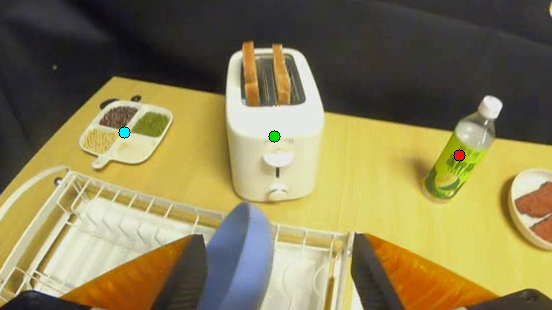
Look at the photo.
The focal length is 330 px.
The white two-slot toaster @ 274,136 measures 4.7 inches across.
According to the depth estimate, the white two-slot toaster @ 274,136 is 15.2 inches from the camera.
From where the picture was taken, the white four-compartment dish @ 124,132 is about 22.0 inches away.
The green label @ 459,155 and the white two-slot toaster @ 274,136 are 10.3 inches apart.
